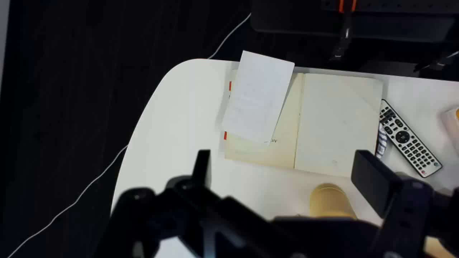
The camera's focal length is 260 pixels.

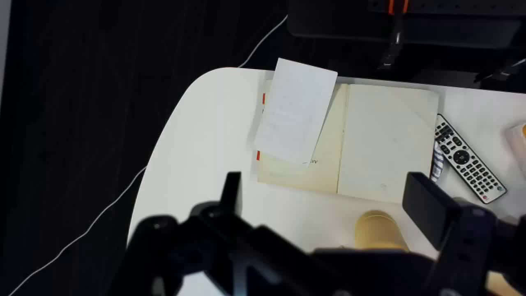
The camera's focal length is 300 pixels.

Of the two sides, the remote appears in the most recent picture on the right.
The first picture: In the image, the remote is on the right.
